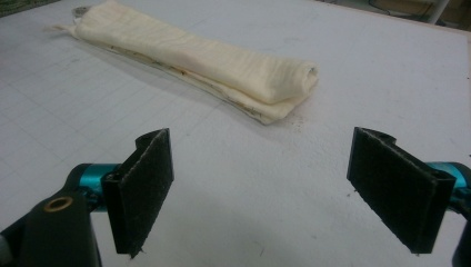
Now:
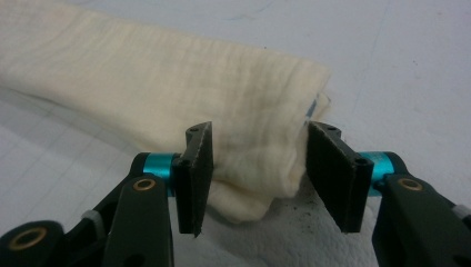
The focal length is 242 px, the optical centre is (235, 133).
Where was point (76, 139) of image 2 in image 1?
[177, 89]
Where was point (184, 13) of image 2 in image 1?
[235, 43]
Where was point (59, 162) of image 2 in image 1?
[169, 97]
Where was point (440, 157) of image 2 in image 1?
[362, 113]
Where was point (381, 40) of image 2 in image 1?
[342, 68]
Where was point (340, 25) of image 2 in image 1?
[321, 59]
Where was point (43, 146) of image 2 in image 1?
[159, 89]
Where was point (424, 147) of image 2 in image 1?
[355, 109]
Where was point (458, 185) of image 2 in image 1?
[367, 123]
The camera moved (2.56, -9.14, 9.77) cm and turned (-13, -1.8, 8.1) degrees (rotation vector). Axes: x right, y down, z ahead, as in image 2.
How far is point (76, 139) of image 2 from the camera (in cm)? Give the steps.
In image 1: (177, 89)
Lens distortion: small
With the camera's turn undone = (177, 89) rotated by (13, 1.8, -8.1) degrees = (171, 38)
Parallax in y = 38 - 139 = -101 px
Pixels from centre = 38 - 133 = -95 px
Depth = (focal length × move down - pixels from centre × move ahead) / parallax = (242 × (-9.14) - (-95) × 9.77) / (-101) = (-2211.88 - (-928.15)) / (-101) = -1283.73 / (-101) = 12.7 cm
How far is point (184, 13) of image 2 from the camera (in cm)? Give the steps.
In image 1: (235, 43)
Lens distortion: small
With the camera's turn undone = (235, 43) rotated by (13, 1.8, -8.1) degrees = (225, -26)
Parallax in x = 225 - 184 = 41 px
Pixels from centre = 225 - 235 = -10 px
Depth = (focal length × move right - pixels from centre × move ahead) / parallax = (242 × 2.56 - (-10) × 9.77) / 41 = (619.52 - (-97.7)) / 41 = 717.22 / 41 = 17.5 cm
